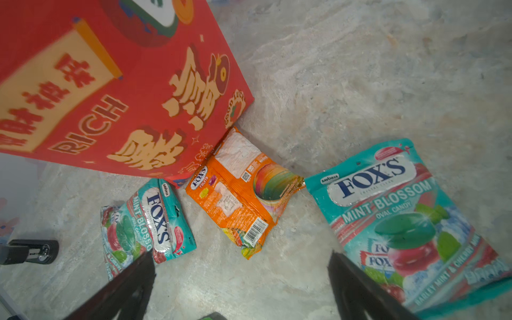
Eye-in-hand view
Input: What's the depth of the orange snack packet in this frame?
a: 14.7 cm
b: 25.0 cm
Output: b
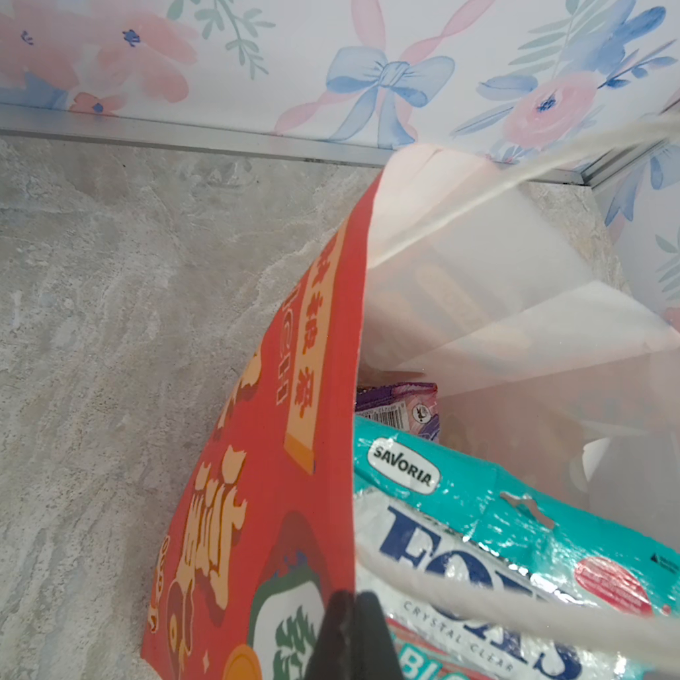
Input: What's the depth of the teal packet in this frame?
a: 6.6 cm
b: 13.9 cm
Output: b
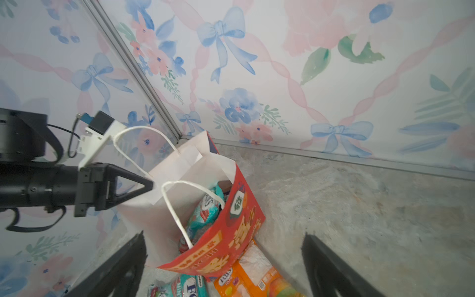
Input: What's the depth of the orange snack packet in this frame?
a: 74.3 cm
b: 35.2 cm
Output: b
